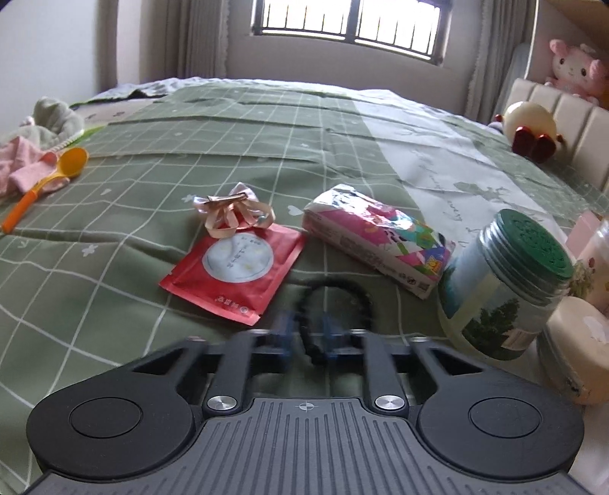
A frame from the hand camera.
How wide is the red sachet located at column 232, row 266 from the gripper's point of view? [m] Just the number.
0.050
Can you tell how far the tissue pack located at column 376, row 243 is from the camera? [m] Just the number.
0.192
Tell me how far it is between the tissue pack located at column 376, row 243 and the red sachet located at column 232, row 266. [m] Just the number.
0.099
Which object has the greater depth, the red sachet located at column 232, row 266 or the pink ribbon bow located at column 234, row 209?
pink ribbon bow
